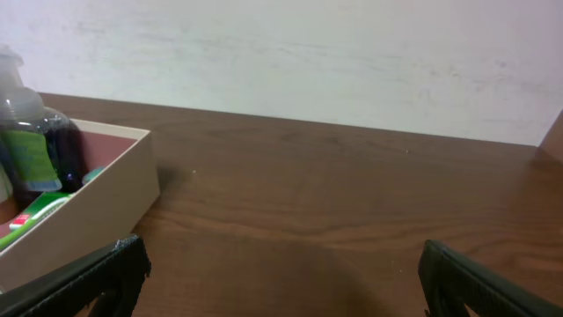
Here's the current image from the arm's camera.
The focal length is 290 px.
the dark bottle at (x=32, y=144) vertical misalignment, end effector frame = 41 mm down.
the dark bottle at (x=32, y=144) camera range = 298 mm.
